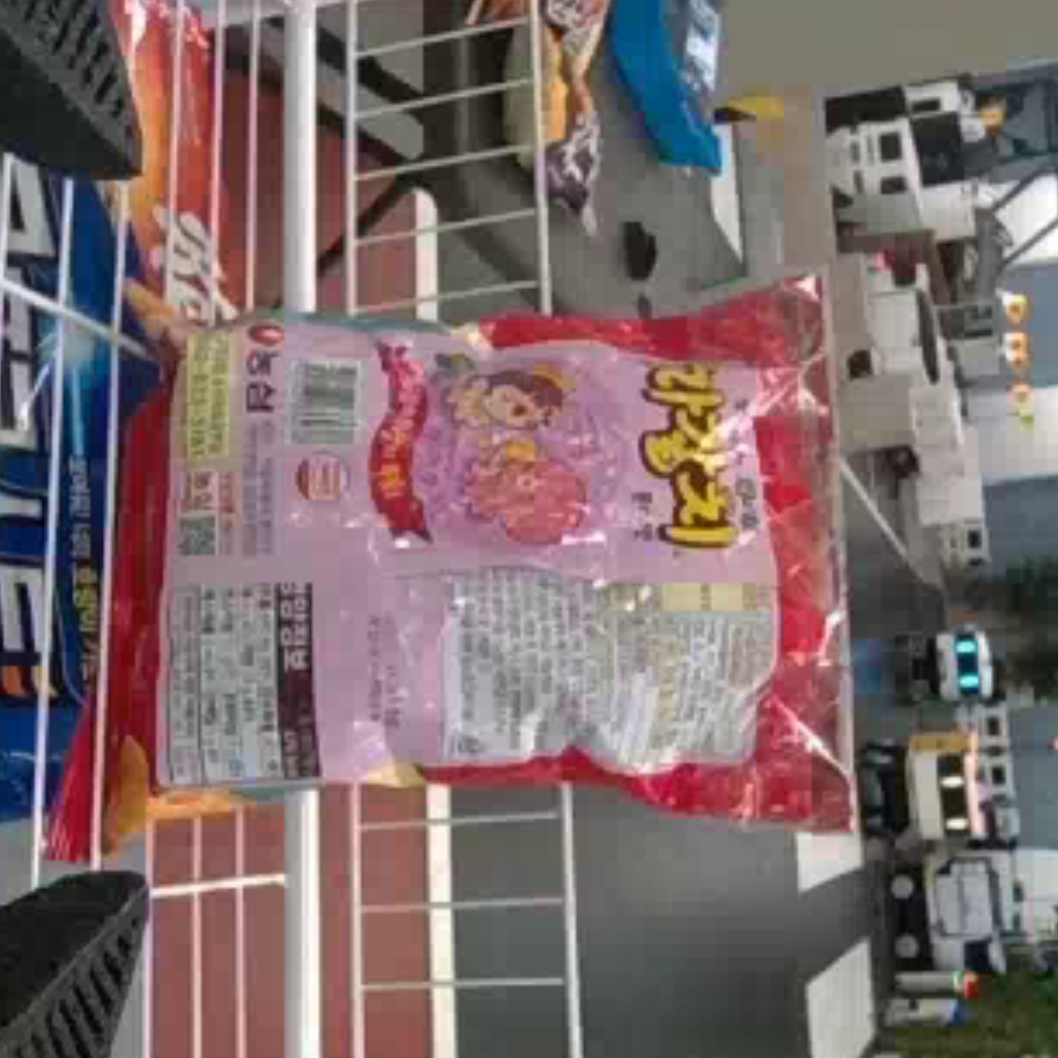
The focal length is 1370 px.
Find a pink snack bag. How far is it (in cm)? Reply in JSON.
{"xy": [504, 560], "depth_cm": 38.1}
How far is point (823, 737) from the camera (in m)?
0.417
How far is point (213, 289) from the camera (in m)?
0.471
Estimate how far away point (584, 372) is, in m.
0.415
